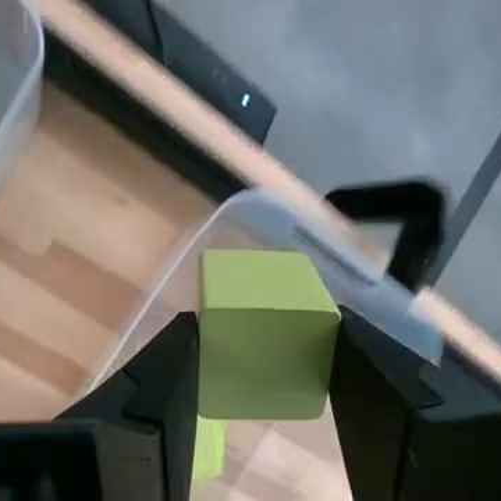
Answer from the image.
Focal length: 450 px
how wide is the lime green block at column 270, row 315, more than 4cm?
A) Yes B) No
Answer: B)
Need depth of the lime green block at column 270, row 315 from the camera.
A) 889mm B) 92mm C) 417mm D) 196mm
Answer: B)
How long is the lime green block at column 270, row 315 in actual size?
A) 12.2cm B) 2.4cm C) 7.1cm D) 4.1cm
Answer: D)
